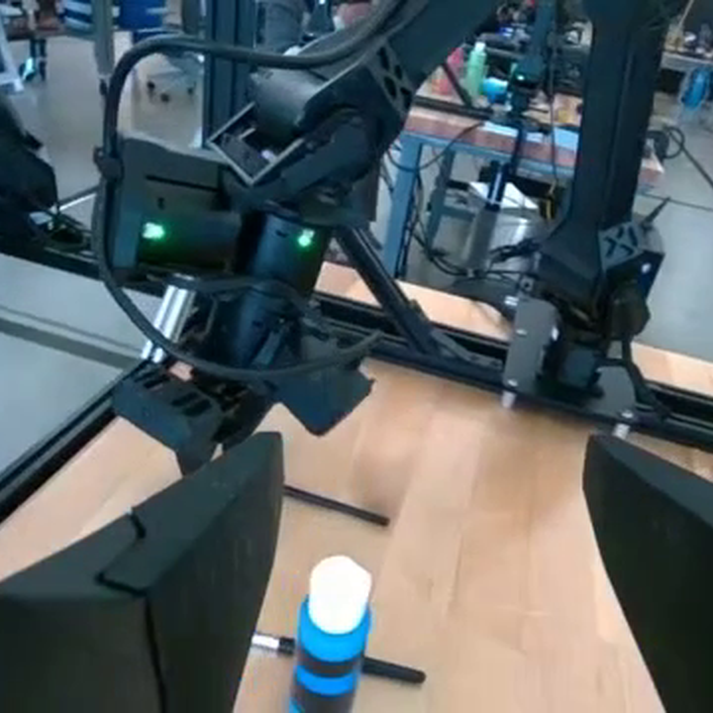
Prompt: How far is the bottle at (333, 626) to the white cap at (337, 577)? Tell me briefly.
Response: It's about 0.022 m.

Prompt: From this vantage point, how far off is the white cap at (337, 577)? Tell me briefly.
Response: Depth: 0.286 m.

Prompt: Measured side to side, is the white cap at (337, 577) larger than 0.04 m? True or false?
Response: false

